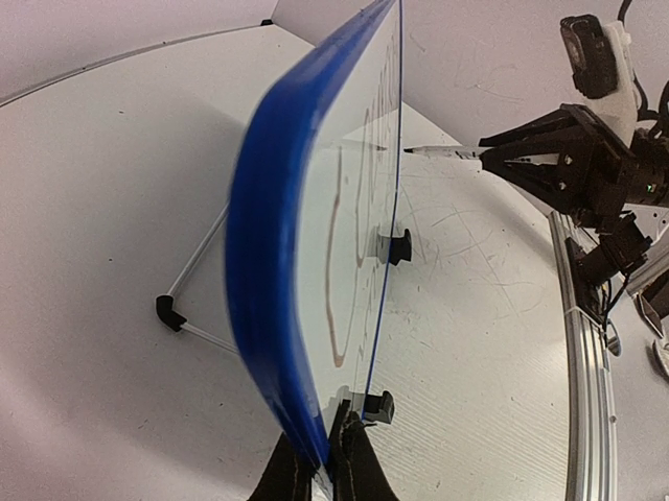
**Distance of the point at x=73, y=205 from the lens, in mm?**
Roughly 225 mm.

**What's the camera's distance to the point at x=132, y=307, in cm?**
Roughly 20.5 cm.

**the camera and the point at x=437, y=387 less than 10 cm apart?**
No.

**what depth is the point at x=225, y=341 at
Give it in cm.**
Roughly 22.0 cm.

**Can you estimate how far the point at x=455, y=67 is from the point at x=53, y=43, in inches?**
Roughly 25.6 in.

